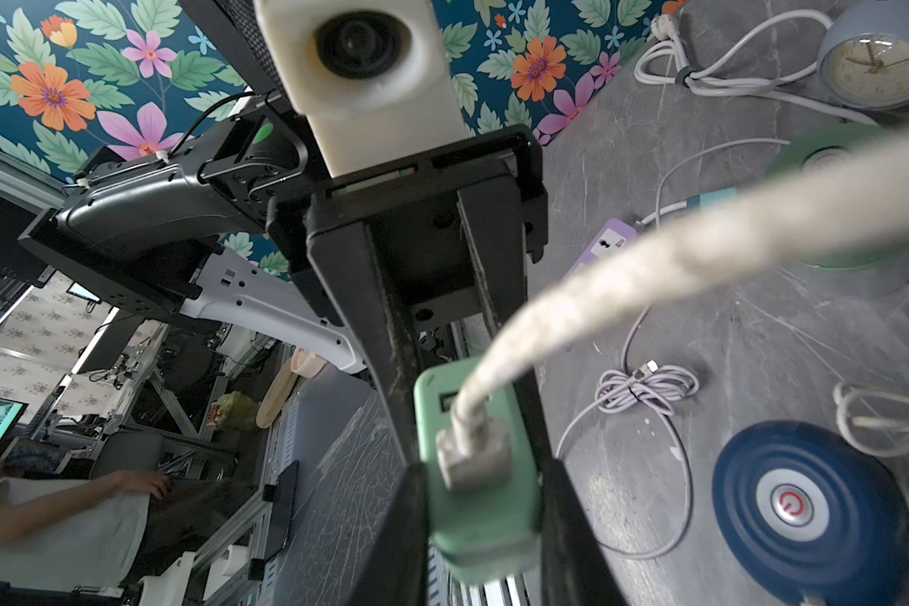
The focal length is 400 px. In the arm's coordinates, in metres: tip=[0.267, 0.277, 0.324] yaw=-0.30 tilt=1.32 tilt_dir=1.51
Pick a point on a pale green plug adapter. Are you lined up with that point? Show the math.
Pale green plug adapter: at (483, 525)
Where the gripper would land if lowered straight down: (475, 484)
Offset right in the picture ≈ 0.011 m
Offset up in the picture ≈ -0.011 m
Picture right, in the arm's axes = (cos(yaw), sin(yaw)) = (cos(-0.30), sin(-0.30)) = (0.955, -0.296)
Picture up, in the arm's axes = (-sin(yaw), cos(yaw)) = (0.296, 0.955)
Move = offset right × picture right + offset up × picture up = 0.011 × (0.955, -0.296) + (-0.011) × (0.296, 0.955) = (0.007, -0.014) m
Goal = tip + move = (0.267, 0.277) + (0.007, -0.014) = (0.274, 0.263) m
Distance to move = √(0.007² + (-0.014)²) = 0.016 m
Lined up (within 0.02 m)? 0.016 < 0.02, so yes
